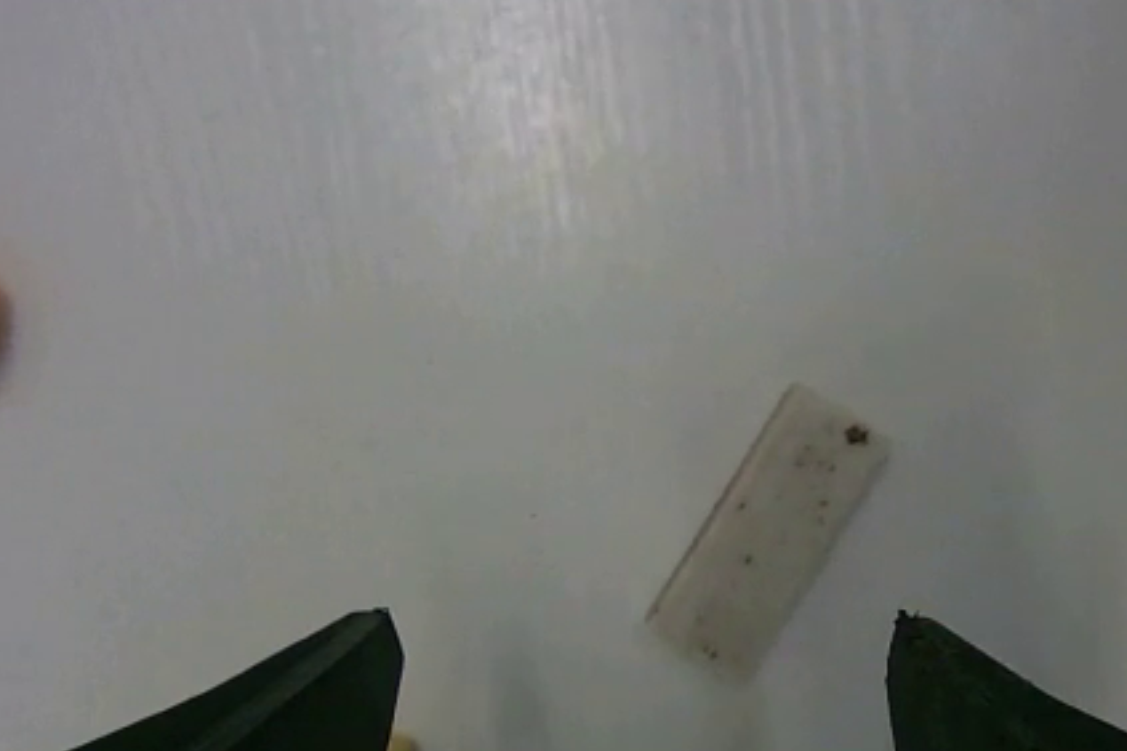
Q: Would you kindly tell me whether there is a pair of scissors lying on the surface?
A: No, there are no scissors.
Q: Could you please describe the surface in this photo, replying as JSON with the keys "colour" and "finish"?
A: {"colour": "pale grey-white", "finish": "slightly shiny"}
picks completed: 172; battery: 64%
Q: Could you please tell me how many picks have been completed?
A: 172 picks
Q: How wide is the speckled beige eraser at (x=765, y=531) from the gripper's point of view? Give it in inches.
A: 0.9
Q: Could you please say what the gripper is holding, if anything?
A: Nothing, its jaws are open.
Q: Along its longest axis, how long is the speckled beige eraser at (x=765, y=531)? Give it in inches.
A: 2.2
